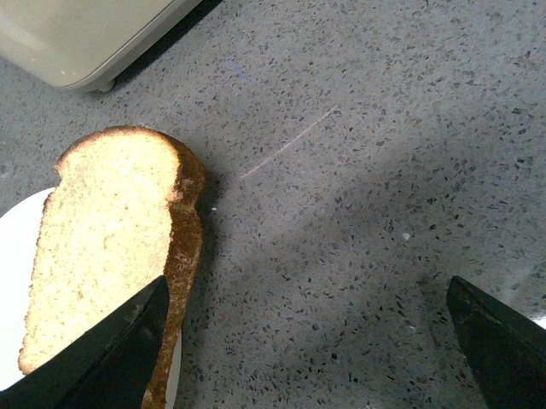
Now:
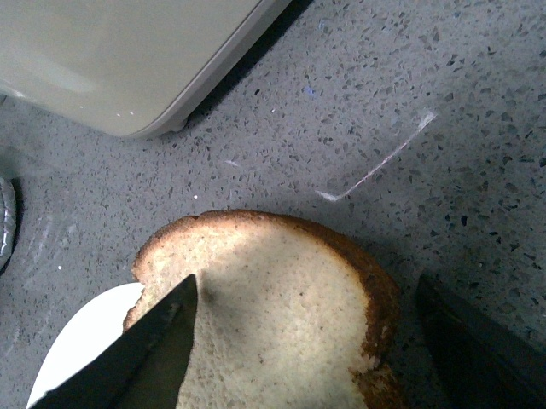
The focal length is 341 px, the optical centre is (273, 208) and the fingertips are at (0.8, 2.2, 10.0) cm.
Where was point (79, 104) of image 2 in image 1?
[32, 57]
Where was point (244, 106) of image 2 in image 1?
[154, 78]
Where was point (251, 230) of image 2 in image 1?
[131, 136]
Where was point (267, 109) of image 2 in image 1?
[168, 81]
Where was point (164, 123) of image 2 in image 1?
[93, 82]
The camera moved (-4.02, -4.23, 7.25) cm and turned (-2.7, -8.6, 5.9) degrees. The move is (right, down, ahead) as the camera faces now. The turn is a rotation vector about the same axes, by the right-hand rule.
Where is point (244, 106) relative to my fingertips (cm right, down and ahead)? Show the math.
Same point in image 1: (154, 78)
Lens distortion: small
With the camera's turn undone = (154, 78) rotated by (2.7, 8.6, -5.9) degrees = (194, 75)
Parallax in x = 194 − 244 = -50 px
Pixels from centre = 194 − 273 = -79 px
Depth = (focal length × move right − pixels from centre × move ahead) / parallax = (341 × (-4.02) − (-79) × 7.25) / (-50) = (-1370.82 − (-572.75)) / (-50) = -798.07 / (-50) = 16.0 cm
Right of the camera = (x − centre x) × depth / focal length = (244 − 273) × 16.0 / 341 = -1.4 cm
Down from the camera = (y − centre y) × depth / focal length = (106 − 208) × 16.0 / 341 = -4.8 cm
Offset = (right, down, depth) − fingertips = (-1.4, -4.8, 16.0) − (0.8, 2.2, 10.0) = (-2.2, -7.0, 6.0) cm
Between the fingers? no
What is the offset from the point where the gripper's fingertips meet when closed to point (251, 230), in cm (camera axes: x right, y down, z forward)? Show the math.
Same point in image 1: (131, 136)
Lens distortion: small
With the camera's turn undone = (131, 136) rotated by (2.7, 8.6, -5.9) degrees = (180, 135)
Parallax in y = 135 − 230 = -95 px
Pixels from centre = 135 − 208 = -73 px
Depth = (focal length × move down − pixels from centre × move ahead) / parallax = (341 × (-4.23) − (-73) × 7.25) / (-95) = (-1442.43 − (-529.25)) / (-95) = -913.18 / (-95) = 9.6 cm
Right of the camera = (x − centre x) × depth / focal length = (251 − 273) × 9.6 / 341 = -0.6 cm
Down from the camera = (y − centre y) × depth / focal length = (230 − 208) × 9.6 / 341 = 0.6 cm
Offset = (right, down, depth) − fingertips = (-0.6, 0.6, 9.6) − (0.8, 2.2, 10.0) = (-1.4, -1.6, -0.4) cm
Between the fingers? maybe
